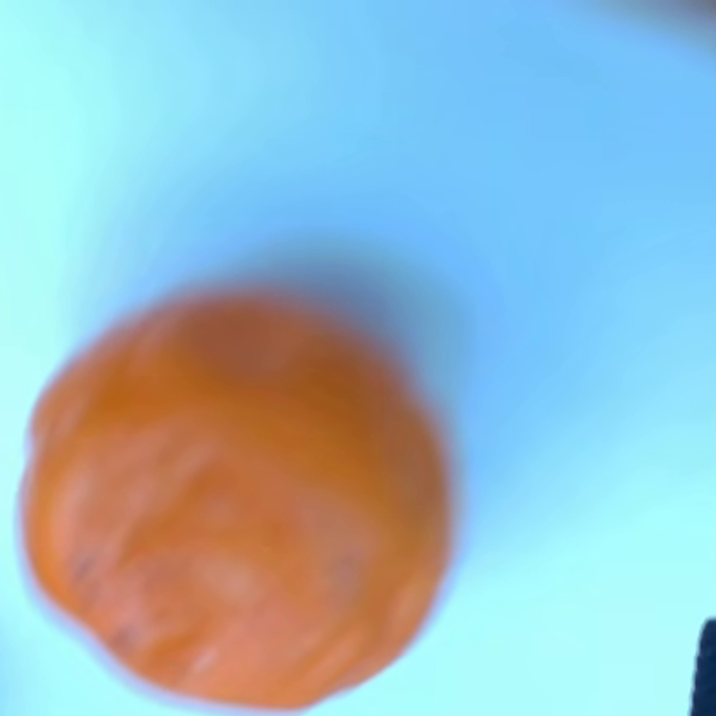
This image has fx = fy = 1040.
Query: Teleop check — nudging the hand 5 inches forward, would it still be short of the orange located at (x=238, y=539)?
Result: no
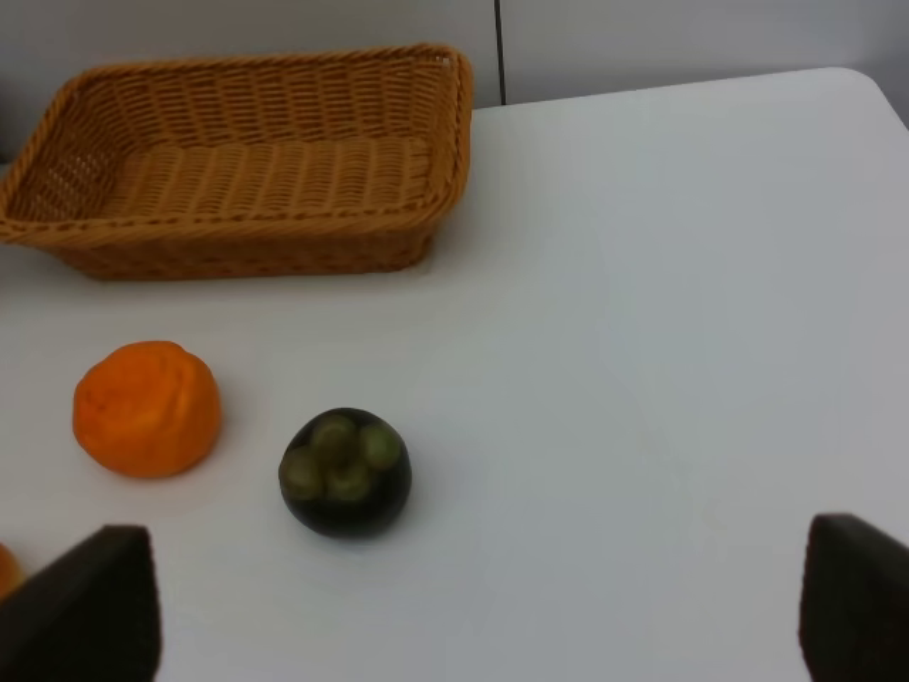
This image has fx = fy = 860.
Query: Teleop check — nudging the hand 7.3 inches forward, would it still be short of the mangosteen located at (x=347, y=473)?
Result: yes
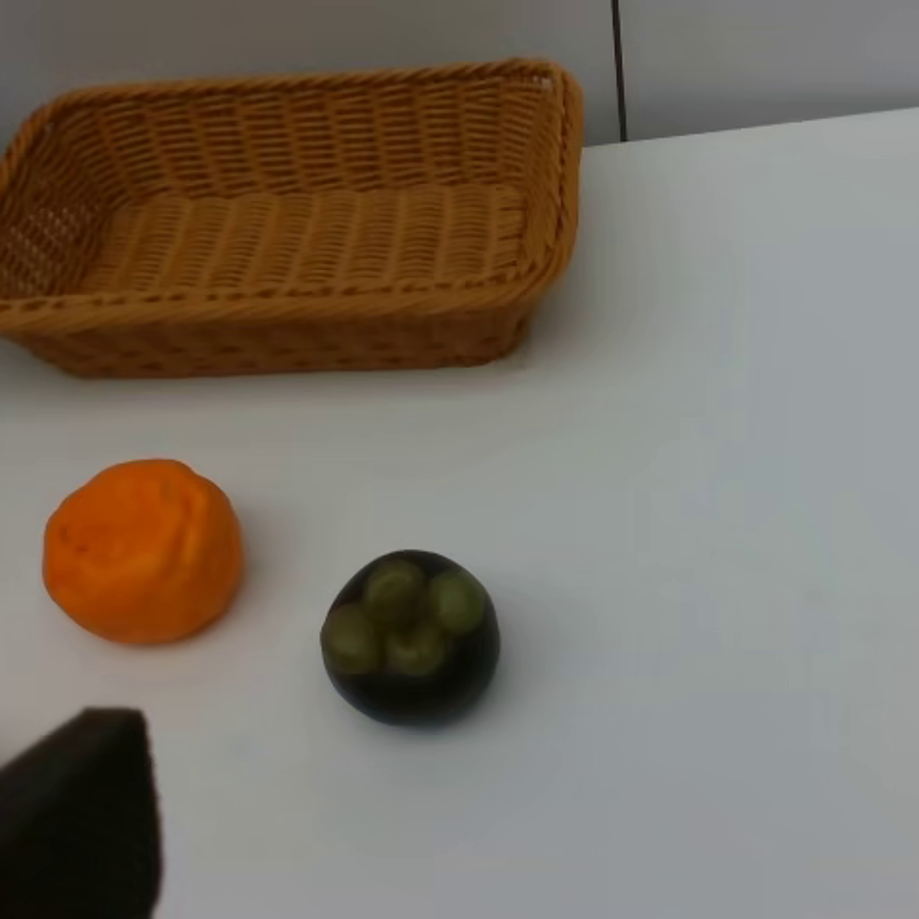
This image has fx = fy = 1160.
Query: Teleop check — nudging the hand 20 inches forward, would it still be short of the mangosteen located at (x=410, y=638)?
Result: no
